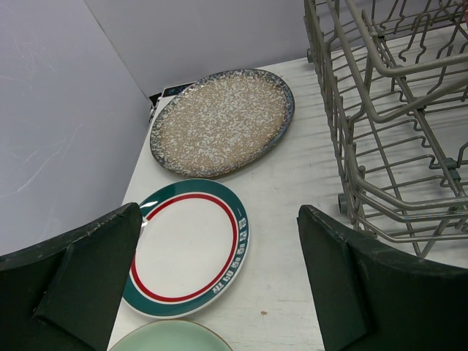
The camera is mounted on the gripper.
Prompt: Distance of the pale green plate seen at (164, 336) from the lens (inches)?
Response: 12.6 in

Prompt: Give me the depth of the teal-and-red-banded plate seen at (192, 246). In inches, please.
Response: 15.4 in

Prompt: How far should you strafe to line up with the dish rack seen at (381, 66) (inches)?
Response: 3.6 in to the right

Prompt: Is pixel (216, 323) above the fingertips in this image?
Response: no

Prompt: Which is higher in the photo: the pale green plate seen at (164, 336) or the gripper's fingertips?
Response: the gripper's fingertips

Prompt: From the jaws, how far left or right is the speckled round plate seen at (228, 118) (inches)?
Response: 0.1 in to the right

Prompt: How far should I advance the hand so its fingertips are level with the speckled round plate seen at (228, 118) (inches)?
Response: 13.4 in

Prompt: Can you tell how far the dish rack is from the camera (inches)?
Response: 6.3 in

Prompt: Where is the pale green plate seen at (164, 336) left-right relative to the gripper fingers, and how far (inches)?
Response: 2.6 in to the left

